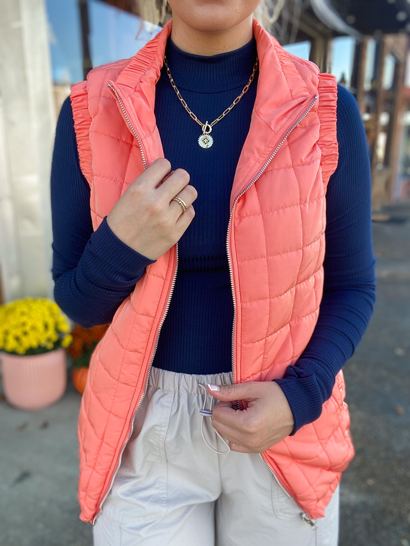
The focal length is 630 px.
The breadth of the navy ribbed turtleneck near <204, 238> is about 481 mm.
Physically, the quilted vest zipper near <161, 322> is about 573 mm in length.
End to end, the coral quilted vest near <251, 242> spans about 682 mm.
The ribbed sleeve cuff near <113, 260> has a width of 83 mm.
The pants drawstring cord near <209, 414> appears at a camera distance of 875 mm.
